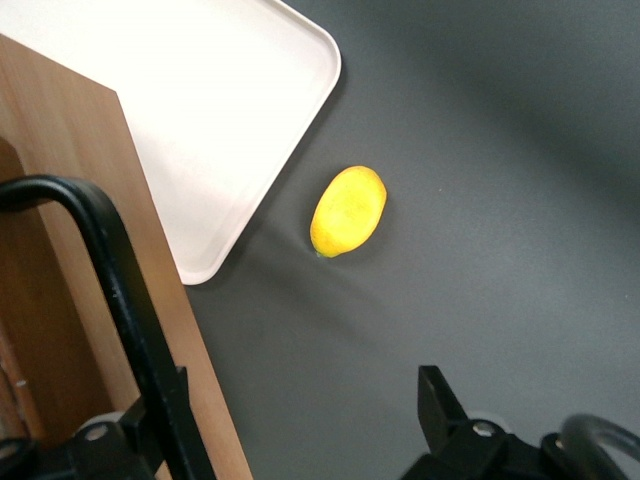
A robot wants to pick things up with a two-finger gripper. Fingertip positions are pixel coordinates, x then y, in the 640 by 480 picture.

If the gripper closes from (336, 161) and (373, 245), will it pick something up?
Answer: Yes

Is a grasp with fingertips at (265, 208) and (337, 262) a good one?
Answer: No

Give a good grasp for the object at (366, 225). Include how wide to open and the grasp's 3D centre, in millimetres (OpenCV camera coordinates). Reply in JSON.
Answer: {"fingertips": [[311, 195], [384, 229]], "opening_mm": 74, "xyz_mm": [21, -26, 354]}

